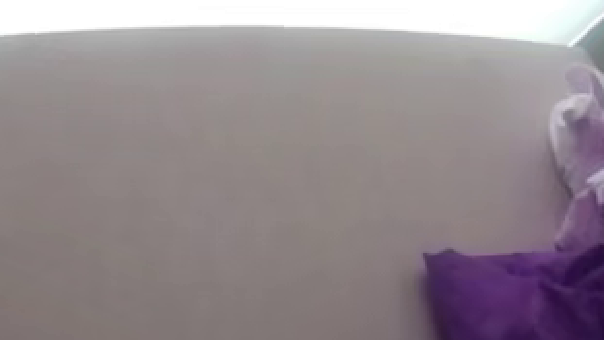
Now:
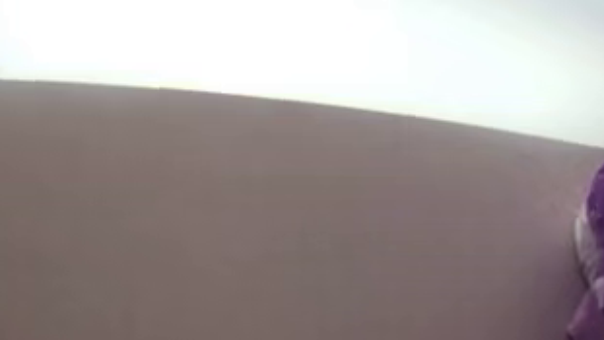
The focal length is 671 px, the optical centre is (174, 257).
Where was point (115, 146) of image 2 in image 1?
[62, 103]
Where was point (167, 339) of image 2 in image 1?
[149, 310]
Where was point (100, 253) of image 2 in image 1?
[61, 226]
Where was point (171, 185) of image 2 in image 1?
[129, 138]
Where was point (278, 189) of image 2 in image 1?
[244, 127]
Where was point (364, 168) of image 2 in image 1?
[330, 93]
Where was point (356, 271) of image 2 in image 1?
[337, 206]
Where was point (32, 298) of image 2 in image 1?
out of view
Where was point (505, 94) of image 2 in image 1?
out of view
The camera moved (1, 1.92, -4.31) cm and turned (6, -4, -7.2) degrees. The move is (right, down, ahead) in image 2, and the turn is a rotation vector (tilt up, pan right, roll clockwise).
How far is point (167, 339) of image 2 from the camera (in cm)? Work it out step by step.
In image 1: (149, 310)
Lens distortion: small
With the camera's turn undone = (149, 310) rotated by (-6, 4, 7.2) degrees = (185, 381)
Parallax in y = 381 - 339 = 42 px
Pixels from centre = 381 - 257 = 124 px
Depth = (focal length × move down - pixels from centre × move ahead) / parallax = (671 × 1.92 - 124 × (-4.31)) / 42 = (1288.32 - (-534.44)) / 42 = 1822.76 / 42 = 43.4 cm
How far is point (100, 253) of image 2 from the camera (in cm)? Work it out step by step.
In image 1: (61, 226)
Lens distortion: small
With the camera's turn undone = (61, 226) rotated by (-6, 4, 7.2) degrees = (109, 285)
Parallax in y = 285 - 253 = 32 px
Pixels from centre = 285 - 257 = 28 px
Depth = (focal length × move down - pixels from centre × move ahead) / parallax = (671 × 1.92 - 28 × (-4.31)) / 32 = (1288.32 - (-120.68)) / 32 = 1409 / 32 = 44.0 cm
